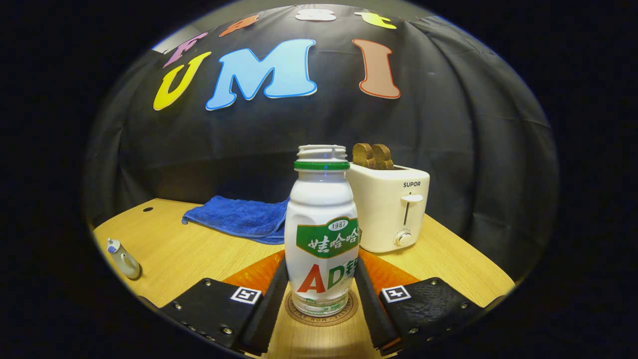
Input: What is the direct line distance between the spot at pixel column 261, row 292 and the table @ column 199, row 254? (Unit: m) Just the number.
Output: 0.258
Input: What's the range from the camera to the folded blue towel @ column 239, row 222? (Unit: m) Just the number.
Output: 0.318
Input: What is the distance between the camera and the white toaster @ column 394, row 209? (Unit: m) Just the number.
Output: 0.224
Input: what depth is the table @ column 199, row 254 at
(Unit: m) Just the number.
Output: 0.215
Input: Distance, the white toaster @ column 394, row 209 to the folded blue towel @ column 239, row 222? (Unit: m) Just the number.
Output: 0.314
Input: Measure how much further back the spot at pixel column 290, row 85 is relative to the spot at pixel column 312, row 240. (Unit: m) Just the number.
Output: 0.268
